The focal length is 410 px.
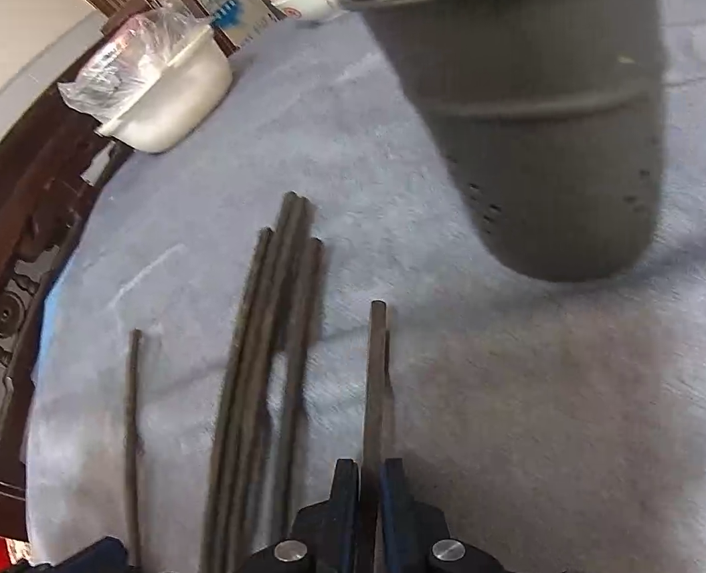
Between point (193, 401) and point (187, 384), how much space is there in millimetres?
12

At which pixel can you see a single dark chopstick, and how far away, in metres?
(375, 386), 0.133 metres

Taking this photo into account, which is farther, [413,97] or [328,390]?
[328,390]

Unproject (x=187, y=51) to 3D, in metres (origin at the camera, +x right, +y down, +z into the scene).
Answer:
(-0.174, -0.260, 0.363)

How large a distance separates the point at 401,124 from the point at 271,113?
14.9cm

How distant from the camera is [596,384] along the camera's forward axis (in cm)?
10.0

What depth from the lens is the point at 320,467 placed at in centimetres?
13.0

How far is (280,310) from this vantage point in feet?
0.595

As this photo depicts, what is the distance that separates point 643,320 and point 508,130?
0.233ft

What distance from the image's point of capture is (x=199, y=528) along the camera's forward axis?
0.141 meters

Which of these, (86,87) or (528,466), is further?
(86,87)

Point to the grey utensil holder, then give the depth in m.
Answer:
[549, 112], 0.071 m

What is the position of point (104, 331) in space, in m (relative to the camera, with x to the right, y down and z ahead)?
(-0.196, 0.027, 0.281)

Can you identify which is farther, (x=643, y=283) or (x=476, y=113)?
(x=643, y=283)

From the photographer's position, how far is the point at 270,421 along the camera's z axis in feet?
0.494

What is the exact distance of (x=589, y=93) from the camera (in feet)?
0.210

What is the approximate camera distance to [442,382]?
0.410 feet

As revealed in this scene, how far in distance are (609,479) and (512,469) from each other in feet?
0.093

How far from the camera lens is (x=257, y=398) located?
0.508 feet
